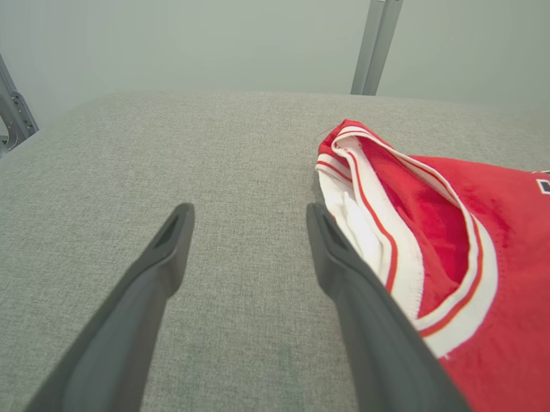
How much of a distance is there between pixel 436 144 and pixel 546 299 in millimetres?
193

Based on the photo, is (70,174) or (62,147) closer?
(70,174)

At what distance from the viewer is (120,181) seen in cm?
23.8

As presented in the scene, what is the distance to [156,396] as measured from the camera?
137 millimetres

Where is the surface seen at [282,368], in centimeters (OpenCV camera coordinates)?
(0.4, 8.7, 15.1)

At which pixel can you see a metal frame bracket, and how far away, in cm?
(0, 105), 69.2 cm

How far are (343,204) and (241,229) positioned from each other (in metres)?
0.07

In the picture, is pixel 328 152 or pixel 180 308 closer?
pixel 180 308

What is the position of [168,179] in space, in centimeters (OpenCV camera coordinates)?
(-9.6, -2.3, 24.3)

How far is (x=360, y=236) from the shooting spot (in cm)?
17.7

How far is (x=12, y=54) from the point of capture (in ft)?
2.09

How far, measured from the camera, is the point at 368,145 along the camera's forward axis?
0.22 metres

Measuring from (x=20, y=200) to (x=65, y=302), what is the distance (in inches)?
4.97

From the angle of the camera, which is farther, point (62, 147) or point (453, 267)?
point (62, 147)

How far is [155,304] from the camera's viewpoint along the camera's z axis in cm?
7.2

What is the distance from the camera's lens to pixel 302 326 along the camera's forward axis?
16.5cm

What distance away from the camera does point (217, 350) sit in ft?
0.50

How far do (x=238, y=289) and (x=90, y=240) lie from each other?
0.12m
